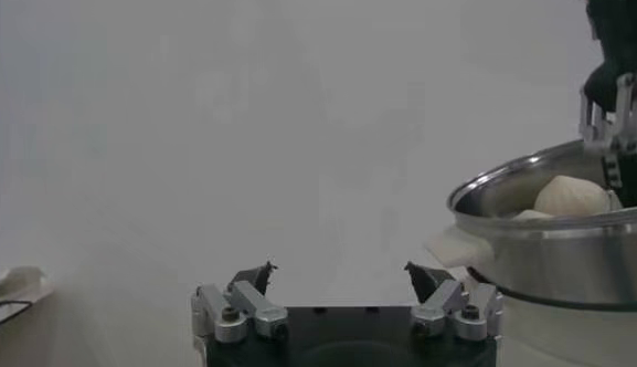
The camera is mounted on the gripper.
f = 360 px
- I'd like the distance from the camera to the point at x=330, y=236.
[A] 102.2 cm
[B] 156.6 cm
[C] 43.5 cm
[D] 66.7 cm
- D
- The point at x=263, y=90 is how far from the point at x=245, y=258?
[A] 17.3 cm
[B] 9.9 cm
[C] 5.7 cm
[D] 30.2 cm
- D
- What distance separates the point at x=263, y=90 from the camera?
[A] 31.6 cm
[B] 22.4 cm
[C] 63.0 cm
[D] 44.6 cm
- C
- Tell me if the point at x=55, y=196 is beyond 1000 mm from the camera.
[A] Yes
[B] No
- B
